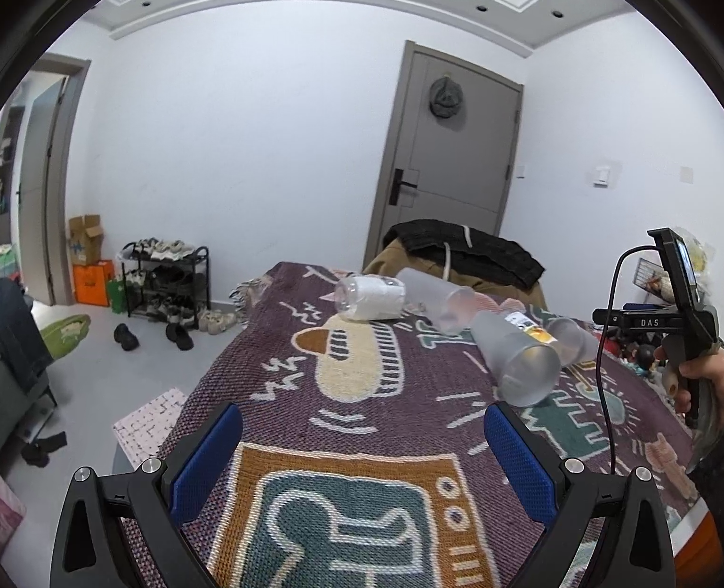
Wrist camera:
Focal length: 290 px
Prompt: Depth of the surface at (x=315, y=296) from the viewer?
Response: Looks like 0.507 m.

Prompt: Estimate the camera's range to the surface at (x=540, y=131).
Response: 1.365 m or so.

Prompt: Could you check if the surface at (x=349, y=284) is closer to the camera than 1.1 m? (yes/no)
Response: Yes.

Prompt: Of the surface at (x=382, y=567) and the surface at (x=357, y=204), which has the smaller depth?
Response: That's the surface at (x=382, y=567).

